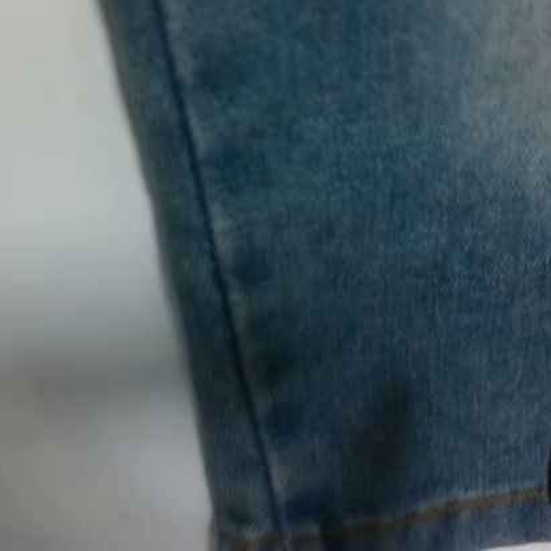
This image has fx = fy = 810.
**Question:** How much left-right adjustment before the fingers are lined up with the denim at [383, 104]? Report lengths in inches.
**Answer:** Just about 1.2 in to the right.

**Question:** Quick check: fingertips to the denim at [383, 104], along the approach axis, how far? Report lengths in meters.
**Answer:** Roughly 0.052 m ahead of the tips.

